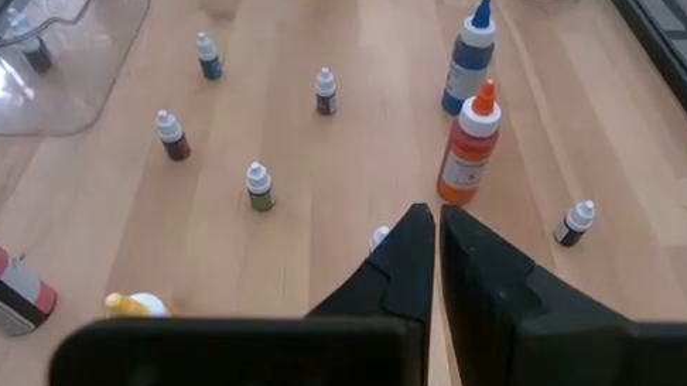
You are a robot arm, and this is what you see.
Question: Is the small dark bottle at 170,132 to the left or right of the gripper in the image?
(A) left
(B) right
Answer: (A) left

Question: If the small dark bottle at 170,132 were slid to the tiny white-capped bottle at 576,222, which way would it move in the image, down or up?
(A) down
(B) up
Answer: (A) down

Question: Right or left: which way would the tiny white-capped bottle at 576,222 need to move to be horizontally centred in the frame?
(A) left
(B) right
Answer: (A) left

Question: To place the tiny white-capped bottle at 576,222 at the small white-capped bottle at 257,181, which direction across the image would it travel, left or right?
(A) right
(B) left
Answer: (B) left

